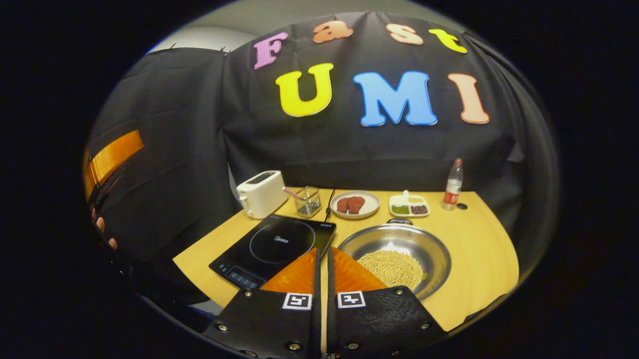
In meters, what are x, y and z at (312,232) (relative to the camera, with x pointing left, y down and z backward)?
(0.024, 0.165, -0.452)

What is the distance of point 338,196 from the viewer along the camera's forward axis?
2.332 ft

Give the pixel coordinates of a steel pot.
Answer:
(429,254)

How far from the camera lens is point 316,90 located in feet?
2.185

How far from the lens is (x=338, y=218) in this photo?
60.0 cm

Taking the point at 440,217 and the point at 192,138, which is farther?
the point at 192,138

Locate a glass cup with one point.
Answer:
(308, 200)

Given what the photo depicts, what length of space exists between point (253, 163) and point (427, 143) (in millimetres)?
970

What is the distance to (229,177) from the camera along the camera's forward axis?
954mm

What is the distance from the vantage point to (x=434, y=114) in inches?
20.54

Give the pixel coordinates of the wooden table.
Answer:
(481,259)

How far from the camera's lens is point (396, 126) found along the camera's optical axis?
62.0cm

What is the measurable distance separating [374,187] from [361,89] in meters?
0.554

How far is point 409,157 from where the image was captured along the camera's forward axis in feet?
2.132

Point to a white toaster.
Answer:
(261, 193)

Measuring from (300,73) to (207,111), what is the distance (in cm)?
66.2

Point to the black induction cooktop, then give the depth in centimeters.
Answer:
[271, 244], 40.6 centimeters

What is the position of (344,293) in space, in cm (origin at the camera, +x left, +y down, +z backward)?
(-1.3, 6.6, -6.4)

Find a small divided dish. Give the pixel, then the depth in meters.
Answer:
[409,205], 0.583 meters

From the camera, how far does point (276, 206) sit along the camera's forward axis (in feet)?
2.247

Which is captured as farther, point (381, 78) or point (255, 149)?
point (255, 149)

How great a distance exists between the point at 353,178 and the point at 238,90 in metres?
0.917

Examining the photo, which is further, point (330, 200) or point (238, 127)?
point (238, 127)
